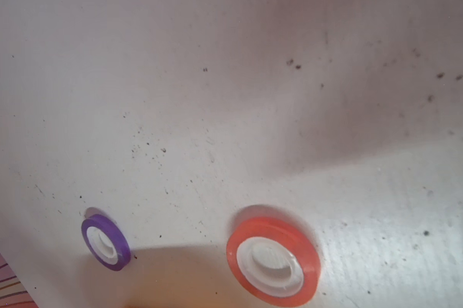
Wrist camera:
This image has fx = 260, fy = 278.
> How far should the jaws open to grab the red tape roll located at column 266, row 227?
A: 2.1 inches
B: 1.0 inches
A
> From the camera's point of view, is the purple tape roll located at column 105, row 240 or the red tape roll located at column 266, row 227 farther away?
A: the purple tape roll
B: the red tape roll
A
